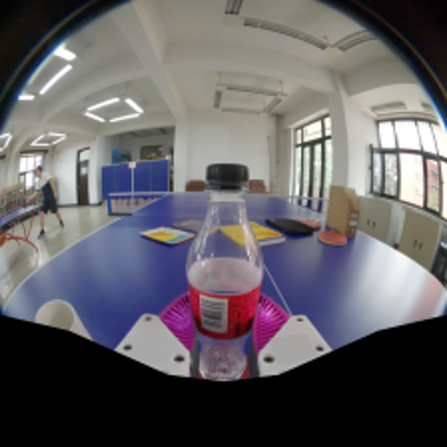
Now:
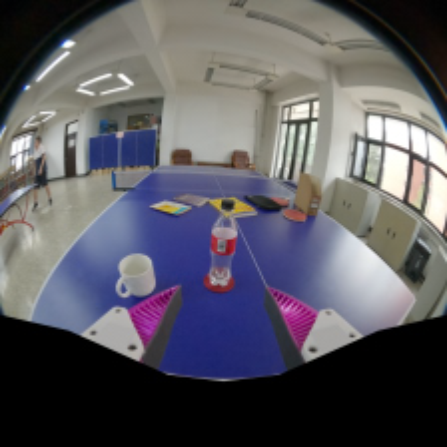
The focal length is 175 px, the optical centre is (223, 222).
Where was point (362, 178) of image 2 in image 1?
[382, 192]
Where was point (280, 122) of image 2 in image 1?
[294, 146]
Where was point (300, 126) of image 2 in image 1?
[314, 147]
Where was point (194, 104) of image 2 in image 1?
[206, 133]
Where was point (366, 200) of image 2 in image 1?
[390, 214]
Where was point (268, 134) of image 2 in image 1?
[282, 160]
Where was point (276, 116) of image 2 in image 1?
[289, 141]
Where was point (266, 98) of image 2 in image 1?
[277, 122]
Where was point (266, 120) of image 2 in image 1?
[279, 146]
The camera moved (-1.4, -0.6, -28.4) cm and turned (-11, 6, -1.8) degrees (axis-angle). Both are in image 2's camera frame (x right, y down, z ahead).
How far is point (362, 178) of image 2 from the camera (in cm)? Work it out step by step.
Same point in image 1: (382, 192)
Lens distortion: too large to triangulate
Depth ≈ 315.4 cm
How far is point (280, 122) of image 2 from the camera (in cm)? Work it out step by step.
Same point in image 1: (294, 146)
Lens distortion: too large to triangulate
Depth ≈ 537.3 cm
